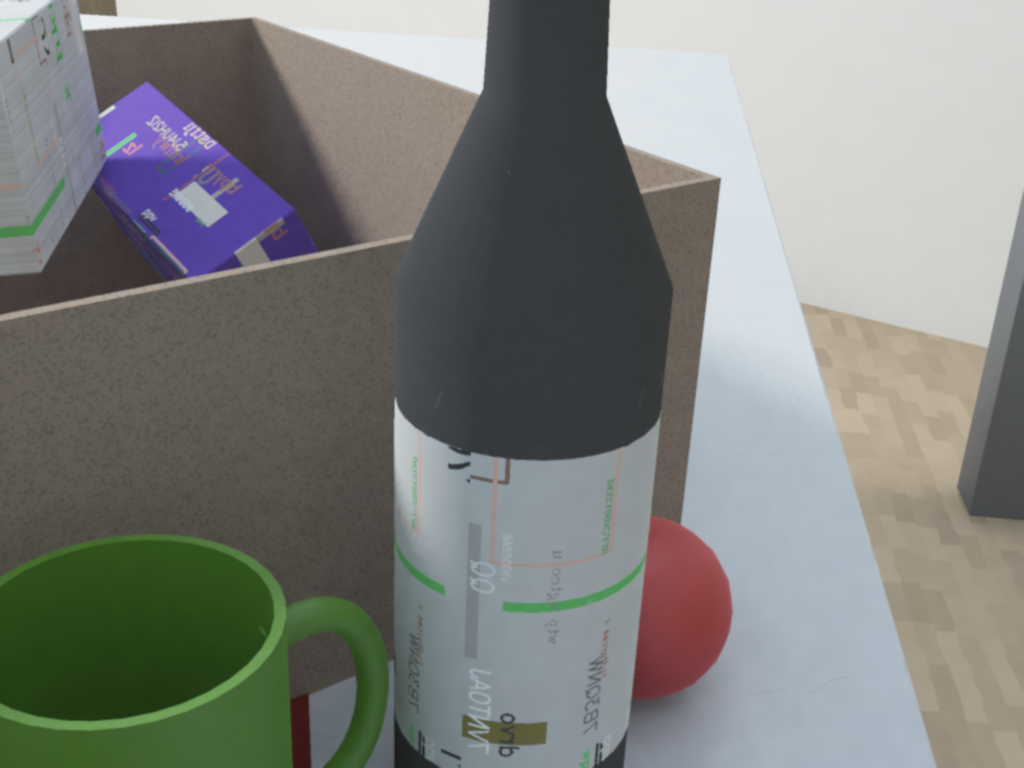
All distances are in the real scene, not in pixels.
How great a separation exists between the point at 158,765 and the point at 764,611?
0.30 m

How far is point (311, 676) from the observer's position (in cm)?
46.6

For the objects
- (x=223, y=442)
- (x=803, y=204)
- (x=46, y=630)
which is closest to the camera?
(x=46, y=630)

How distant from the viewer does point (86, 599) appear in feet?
1.17

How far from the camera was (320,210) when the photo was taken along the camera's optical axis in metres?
0.77

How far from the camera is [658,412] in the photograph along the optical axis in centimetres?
35.1

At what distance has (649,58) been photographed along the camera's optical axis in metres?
1.60

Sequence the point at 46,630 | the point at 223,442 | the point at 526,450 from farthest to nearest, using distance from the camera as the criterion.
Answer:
the point at 223,442, the point at 46,630, the point at 526,450

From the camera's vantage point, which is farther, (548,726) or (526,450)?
(548,726)

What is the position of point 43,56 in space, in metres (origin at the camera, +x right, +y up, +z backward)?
(-0.206, 0.144, -0.557)

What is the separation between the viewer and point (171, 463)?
0.40 meters

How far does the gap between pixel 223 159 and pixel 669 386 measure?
26.5 centimetres

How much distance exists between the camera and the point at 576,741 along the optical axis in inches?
14.74

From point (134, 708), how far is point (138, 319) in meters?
0.12

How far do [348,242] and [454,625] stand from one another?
428 millimetres

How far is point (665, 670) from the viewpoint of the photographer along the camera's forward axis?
44.5cm

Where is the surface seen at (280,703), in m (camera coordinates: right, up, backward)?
(-0.059, -0.082, -0.325)

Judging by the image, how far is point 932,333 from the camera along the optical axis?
9.734 feet

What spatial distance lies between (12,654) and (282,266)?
0.14 m

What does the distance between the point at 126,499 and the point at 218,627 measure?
0.06 m

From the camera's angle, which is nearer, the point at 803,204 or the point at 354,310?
the point at 354,310

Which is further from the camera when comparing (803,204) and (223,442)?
(803,204)

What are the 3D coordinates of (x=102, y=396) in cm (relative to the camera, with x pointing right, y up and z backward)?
(-12.0, -0.4, -37.2)
